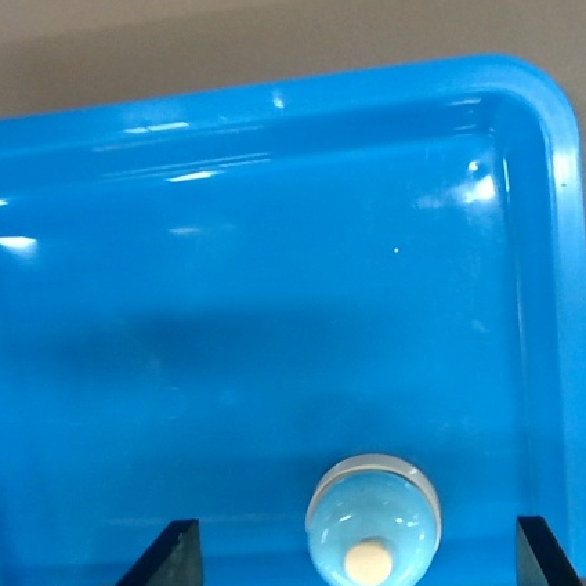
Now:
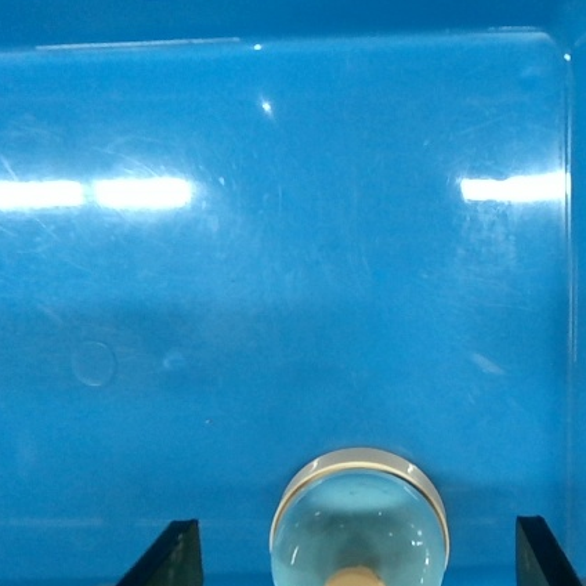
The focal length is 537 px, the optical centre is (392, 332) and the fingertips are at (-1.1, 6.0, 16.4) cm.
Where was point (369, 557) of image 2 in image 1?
[378, 534]
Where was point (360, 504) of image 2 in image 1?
[370, 496]
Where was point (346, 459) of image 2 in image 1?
[359, 463]
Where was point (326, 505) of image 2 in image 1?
[346, 498]
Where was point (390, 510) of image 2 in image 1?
[392, 500]
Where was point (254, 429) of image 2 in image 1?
[292, 432]
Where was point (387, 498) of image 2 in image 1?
[390, 491]
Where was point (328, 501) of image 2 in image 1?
[346, 495]
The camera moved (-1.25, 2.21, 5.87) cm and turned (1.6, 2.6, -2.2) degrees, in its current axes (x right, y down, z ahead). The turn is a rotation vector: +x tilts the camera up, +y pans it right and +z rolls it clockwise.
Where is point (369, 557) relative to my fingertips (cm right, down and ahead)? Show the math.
In image 1: (378, 534)
Lens distortion: small
Corrected for the turn = (378, 534) rotated by (-1.6, -2.6, 2.2) degrees = (345, 551)
Shift in x = 345 - 369 = -24 px
Pixels from centre = 345 - 392 = -47 px
Depth = (focal length * move right - pixels from centre * move ahead) / shift = (537 * (-1.25) - (-47) * 5.87) / (-24) = (-671.25 - (-275.89)) / (-24) = -395.36 / (-24) = 16.5 cm
Right of the camera = (x - centre x) * depth / focal length = (369 - 392) * 16.5 / 537 = -0.7 cm
Down from the camera = (y - centre y) * depth / focal length = (557 - 332) * 16.5 / 537 = 6.9 cm
From the fingertips = (right, down, depth) - fingertips = (-0.7, 6.9, 16.5) - (-1.1, 6.0, 16.4) = (0.4, 0.9, 0.1) cm
Is that point where the fingertips would close? maybe
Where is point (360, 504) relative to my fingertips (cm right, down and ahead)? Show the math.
In image 1: (370, 496)
Lens distortion: small
Corrected for the turn = (370, 496) rotated by (-1.6, -2.6, 2.2) degrees = (339, 512)
Shift in x = 339 - 360 = -21 px
Pixels from centre = 339 - 392 = -53 px
Depth = (focal length * move right - pixels from centre * move ahead) / shift = (537 * (-1.25) - (-53) * 5.87) / (-21) = (-671.25 - (-311.11)) / (-21) = -360.14 / (-21) = 17.1 cm
Right of the camera = (x - centre x) * depth / focal length = (360 - 392) * 17.1 / 537 = -1.0 cm
Down from the camera = (y - centre y) * depth / focal length = (504 - 332) * 17.1 / 537 = 5.5 cm
From the fingertips = (right, down, depth) - fingertips = (-1.0, 5.5, 17.1) - (-1.1, 6.0, 16.4) = (0.1, -0.5, 0.7) cm
Is that point where the fingertips would close? maybe
